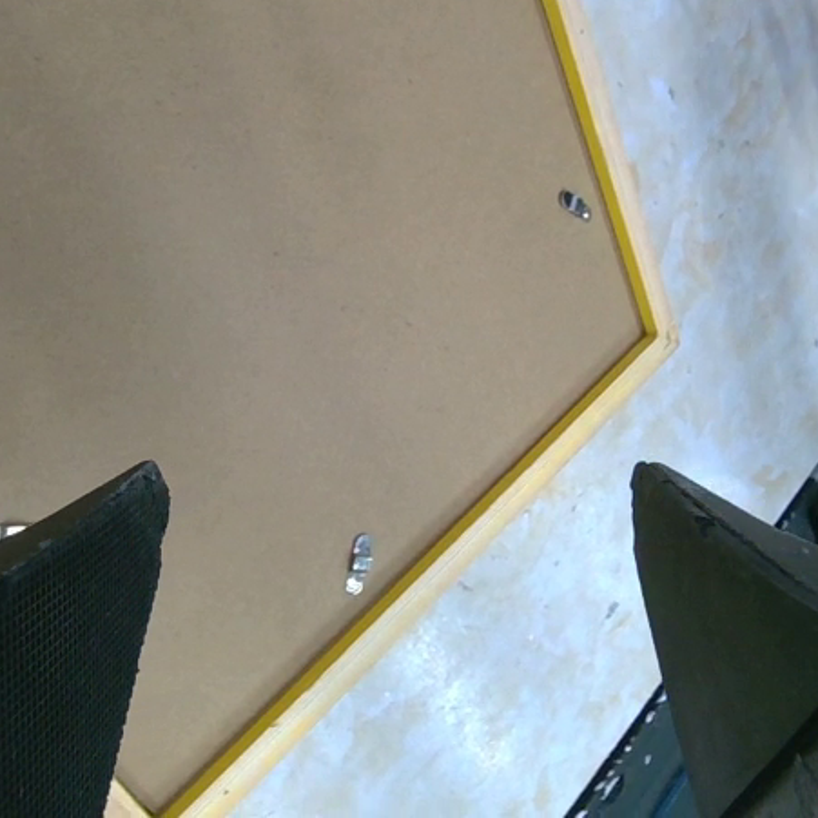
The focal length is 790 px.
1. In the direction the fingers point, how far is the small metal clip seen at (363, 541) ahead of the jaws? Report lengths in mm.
The gripper's remaining advance to be level with the small metal clip seen at (363, 541) is 69mm.
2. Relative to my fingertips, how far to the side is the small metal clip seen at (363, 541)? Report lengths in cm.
With respect to the gripper tips, the lateral displacement of the small metal clip seen at (363, 541) is 1.5cm to the left.
